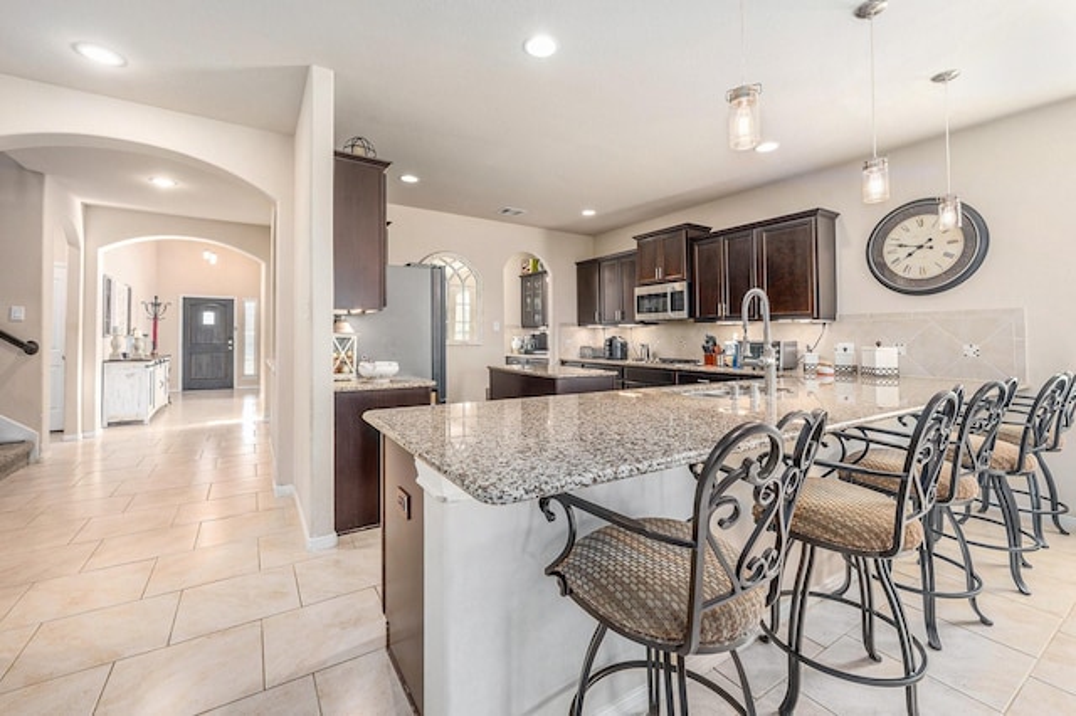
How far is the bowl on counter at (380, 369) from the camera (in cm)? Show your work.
Edge pixels: (357, 369), (399, 369)
Actual span ≈ 29.6 cm
Span in the image = 399 − 357 = 42 px
Focal length ≈ 480 px
Depth = focal length × actual span ÷ span in the image = 480 × 29.6 ÷ 42 = 338.3 cm
